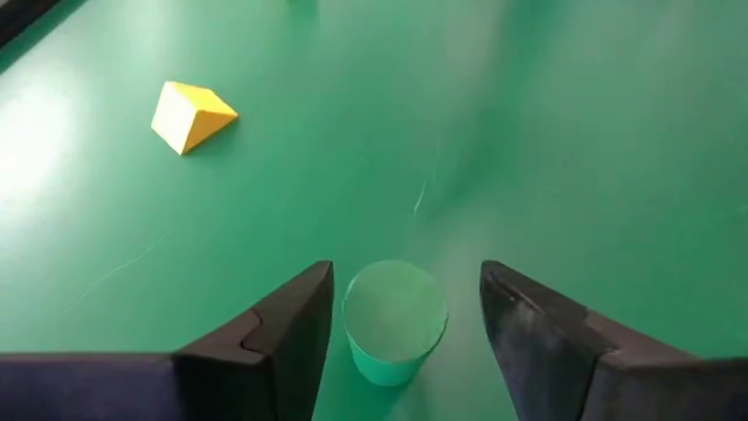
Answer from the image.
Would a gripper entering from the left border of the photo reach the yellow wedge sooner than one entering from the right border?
Yes.

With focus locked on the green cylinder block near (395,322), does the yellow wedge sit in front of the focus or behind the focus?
Behind the focus.

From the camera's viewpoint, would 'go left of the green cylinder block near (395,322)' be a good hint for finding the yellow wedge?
Yes.

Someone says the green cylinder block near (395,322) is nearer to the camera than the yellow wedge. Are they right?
Yes.

